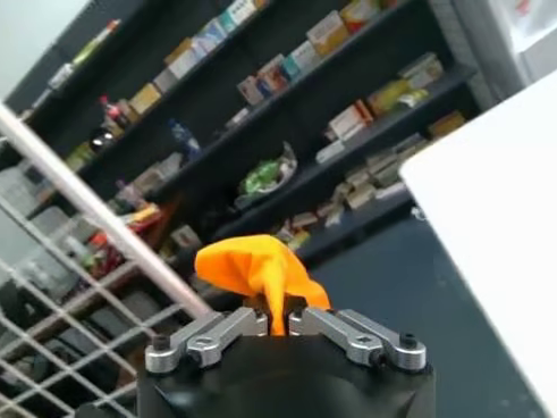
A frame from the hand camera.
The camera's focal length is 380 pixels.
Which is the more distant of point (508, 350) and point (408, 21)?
Point (408, 21).
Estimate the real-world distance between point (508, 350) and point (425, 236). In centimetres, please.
136 cm.
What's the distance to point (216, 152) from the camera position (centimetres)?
192 cm.
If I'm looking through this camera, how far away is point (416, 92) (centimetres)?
159 cm.
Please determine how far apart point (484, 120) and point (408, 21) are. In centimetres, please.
125 cm.
